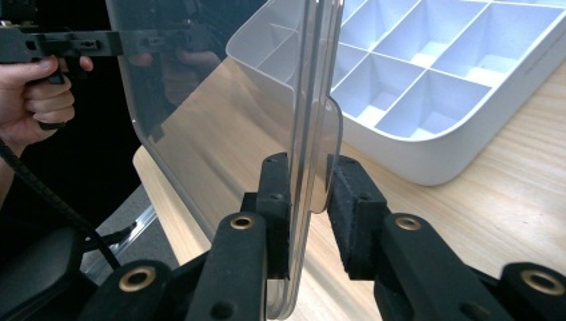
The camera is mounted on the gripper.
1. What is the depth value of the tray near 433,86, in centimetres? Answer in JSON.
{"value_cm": 24.3}
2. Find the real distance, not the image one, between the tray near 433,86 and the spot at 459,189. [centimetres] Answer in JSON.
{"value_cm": 8.8}
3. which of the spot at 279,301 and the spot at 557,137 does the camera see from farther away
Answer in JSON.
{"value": "spot at 557,137"}
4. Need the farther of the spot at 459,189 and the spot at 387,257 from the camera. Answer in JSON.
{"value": "spot at 459,189"}
